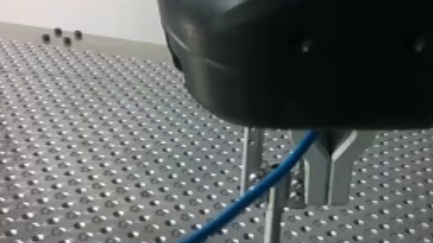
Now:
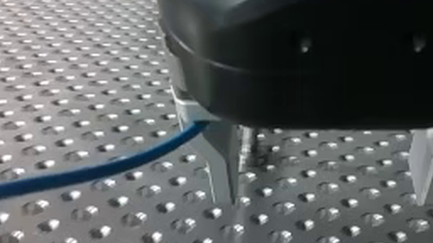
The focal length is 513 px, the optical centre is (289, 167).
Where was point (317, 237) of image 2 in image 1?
out of view
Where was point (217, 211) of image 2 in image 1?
out of view
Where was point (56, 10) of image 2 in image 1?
[113, 145]
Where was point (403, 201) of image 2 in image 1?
out of view
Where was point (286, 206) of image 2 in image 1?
out of view
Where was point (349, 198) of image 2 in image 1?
out of view
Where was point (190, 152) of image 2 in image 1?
out of view
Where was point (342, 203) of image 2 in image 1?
out of view
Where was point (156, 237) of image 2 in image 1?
out of view
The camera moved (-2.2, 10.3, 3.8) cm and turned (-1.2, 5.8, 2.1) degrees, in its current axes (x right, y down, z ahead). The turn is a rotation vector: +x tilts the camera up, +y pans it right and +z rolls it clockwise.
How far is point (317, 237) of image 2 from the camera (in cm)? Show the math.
Match in image 1: out of view, so can't triangulate
Estimated depth ≈ 21.4 cm
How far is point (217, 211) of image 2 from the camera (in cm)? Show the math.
Match in image 1: out of view, so can't triangulate
Estimated depth ≈ 22.1 cm
